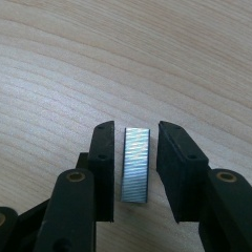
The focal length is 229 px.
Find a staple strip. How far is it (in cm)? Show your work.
Position in the image: (136, 165)
Edges: (133, 202), (137, 128)
Apparent size = sqrt((137 - 133)^2 + (202 - 128)^2) = 74 px
Real size: about 3.4 cm
Depth = focal length * real size / apparent size = 229 * 3.4 / 74 = 10.5 cm
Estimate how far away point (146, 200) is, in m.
0.106
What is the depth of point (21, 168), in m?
0.120
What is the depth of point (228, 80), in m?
0.131
